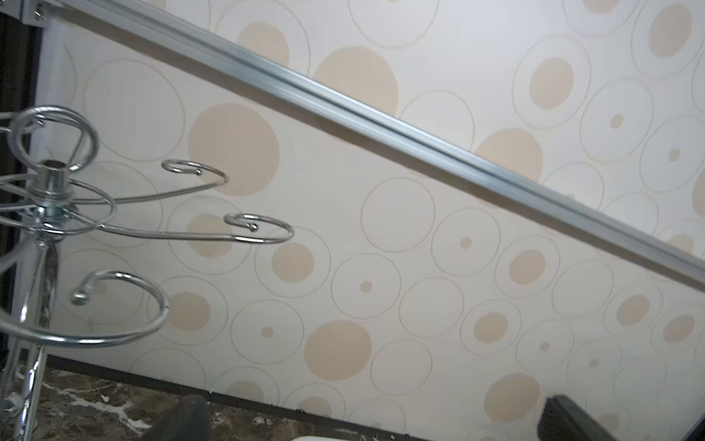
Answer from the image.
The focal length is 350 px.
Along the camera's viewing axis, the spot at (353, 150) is 44 cm out.
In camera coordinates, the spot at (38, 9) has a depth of 36 cm.
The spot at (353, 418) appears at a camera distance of 59 cm.
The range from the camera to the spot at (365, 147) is 44 cm.
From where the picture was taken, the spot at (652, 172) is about 48 cm away.
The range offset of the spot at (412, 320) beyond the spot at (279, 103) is 12 cm.
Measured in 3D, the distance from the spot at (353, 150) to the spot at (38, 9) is 34 cm.
